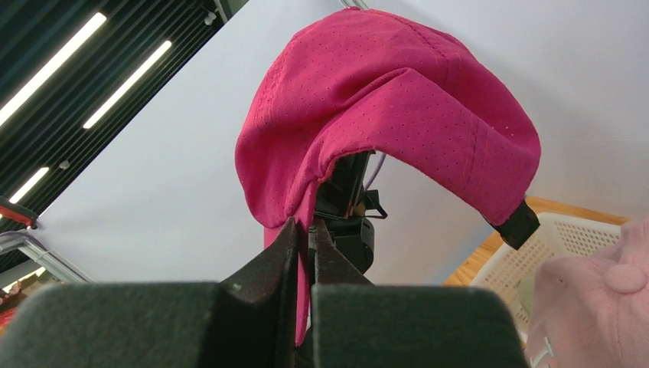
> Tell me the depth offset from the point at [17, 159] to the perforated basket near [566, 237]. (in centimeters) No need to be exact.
about -192 cm
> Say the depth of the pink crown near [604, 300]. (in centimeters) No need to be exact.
about 15 cm
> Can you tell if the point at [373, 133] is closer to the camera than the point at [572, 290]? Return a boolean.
true
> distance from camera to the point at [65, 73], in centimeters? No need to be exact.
about 234 cm
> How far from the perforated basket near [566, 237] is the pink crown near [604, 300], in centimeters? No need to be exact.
about 68 cm
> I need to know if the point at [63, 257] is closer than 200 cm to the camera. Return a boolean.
true
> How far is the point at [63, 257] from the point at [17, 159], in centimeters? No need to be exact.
about 252 cm
